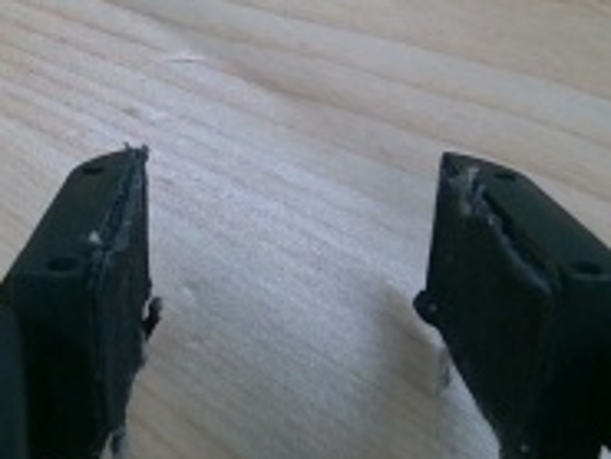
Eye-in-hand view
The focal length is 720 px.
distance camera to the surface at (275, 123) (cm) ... 13.3
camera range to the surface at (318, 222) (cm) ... 12.5
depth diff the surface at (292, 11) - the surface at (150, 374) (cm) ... 3.5
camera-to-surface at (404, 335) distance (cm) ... 11.7
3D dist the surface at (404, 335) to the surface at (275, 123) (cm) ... 4.5
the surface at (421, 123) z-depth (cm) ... 13.6
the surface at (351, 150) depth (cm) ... 13.2
